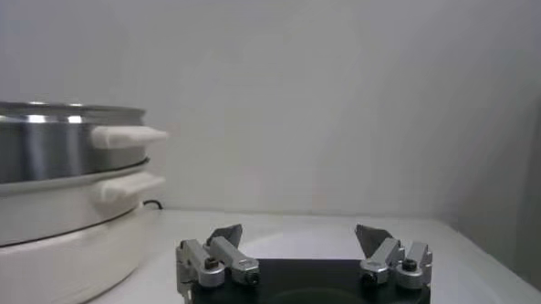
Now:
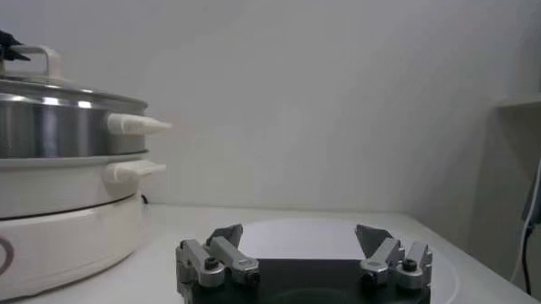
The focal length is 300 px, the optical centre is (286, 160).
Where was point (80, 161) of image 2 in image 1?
[65, 182]
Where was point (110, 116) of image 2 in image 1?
[95, 130]
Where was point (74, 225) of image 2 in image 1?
[62, 251]
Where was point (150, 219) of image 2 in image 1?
[162, 228]
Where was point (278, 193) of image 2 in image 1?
[296, 197]
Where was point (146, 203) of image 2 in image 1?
[160, 208]
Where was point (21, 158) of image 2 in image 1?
out of view
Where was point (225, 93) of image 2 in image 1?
[237, 92]
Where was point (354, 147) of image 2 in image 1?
[378, 146]
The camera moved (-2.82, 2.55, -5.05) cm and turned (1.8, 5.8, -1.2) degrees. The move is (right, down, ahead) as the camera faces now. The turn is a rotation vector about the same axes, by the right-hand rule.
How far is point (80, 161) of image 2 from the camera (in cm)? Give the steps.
Match in image 1: (65, 182)
Lens distortion: small
Without the rotation = (65, 182) rotated by (-1.8, -5.8, 1.2) degrees = (13, 188)
Parallax in x = 13 - 80 = -67 px
Pixels from centre = 13 - 286 = -273 px
Depth = (focal length * move right - pixels from centre * move ahead) / parallax = (300 * (-2.82) - (-273) * (-5.05)) / (-67) = (-846 - 1378.65) / (-67) = -2224.65 / (-67) = 33.2 cm
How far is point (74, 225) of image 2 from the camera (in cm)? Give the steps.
Match in image 1: (62, 251)
Lens distortion: small
Without the rotation = (62, 251) rotated by (-1.8, -5.8, 1.2) degrees = (6, 264)
Parallax in x = 6 - 74 = -68 px
Pixels from centre = 6 - 286 = -280 px
Depth = (focal length * move right - pixels from centre * move ahead) / parallax = (300 * (-2.82) - (-280) * (-5.05)) / (-68) = (-846 - 1414) / (-68) = -2260 / (-68) = 33.2 cm
